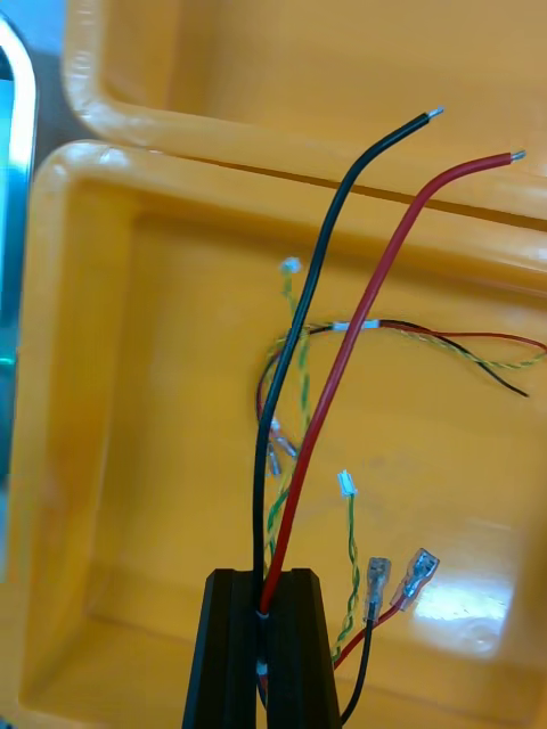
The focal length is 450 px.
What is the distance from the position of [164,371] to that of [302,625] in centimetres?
19.2

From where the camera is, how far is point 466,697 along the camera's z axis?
11.40 inches

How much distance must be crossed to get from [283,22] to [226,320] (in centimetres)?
15.1

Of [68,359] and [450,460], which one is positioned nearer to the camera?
[68,359]

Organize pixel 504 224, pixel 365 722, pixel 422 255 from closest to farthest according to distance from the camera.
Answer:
1. pixel 504 224
2. pixel 422 255
3. pixel 365 722

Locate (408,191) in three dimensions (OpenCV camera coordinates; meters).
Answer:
(0.055, -0.066, 0.171)

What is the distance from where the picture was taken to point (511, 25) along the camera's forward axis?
21.0cm

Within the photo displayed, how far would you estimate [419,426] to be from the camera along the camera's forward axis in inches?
9.99

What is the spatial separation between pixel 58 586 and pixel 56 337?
0.16 m

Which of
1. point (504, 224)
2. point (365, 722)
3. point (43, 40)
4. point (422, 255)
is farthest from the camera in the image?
point (365, 722)

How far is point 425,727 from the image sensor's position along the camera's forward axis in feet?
0.93

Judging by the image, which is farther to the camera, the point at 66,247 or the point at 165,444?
the point at 165,444

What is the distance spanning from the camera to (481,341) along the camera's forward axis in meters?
0.24

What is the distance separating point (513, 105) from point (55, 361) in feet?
0.82

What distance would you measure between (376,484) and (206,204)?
0.18 meters

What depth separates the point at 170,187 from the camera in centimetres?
17.7

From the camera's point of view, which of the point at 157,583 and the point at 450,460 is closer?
the point at 450,460

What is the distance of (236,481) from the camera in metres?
0.27

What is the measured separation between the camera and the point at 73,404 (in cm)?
22.6

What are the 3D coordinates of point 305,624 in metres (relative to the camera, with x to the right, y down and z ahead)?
(0.008, 0.051, 0.087)

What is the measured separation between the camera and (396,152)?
0.740ft

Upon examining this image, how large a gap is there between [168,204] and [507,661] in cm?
33.6

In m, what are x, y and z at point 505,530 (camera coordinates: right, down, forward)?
(0.142, 0.098, 0.263)
